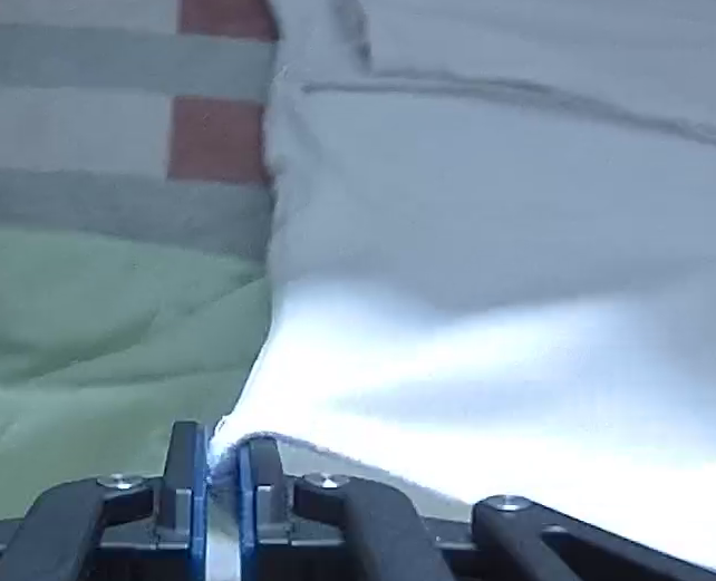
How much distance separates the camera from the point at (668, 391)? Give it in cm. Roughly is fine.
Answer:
41 cm
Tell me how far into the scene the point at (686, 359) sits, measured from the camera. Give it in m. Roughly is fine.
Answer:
0.43 m
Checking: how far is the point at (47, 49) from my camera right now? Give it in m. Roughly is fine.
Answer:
0.47 m
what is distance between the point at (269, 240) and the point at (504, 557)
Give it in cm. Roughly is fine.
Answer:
34 cm
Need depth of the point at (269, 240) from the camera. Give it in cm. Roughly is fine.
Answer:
42 cm
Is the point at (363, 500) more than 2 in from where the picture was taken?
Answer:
yes
